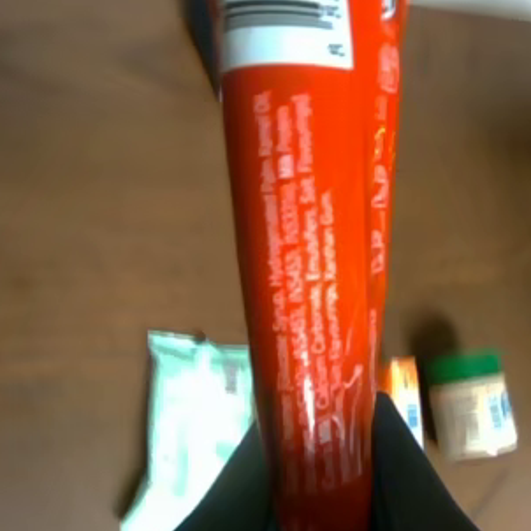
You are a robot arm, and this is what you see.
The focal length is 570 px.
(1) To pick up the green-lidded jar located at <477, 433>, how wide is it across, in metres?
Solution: about 0.063 metres
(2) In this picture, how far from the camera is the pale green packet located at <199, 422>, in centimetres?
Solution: about 39.8 centimetres
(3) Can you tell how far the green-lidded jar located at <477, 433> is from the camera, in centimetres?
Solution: about 46.4 centimetres
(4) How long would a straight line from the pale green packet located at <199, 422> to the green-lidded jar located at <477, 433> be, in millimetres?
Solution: about 225 millimetres
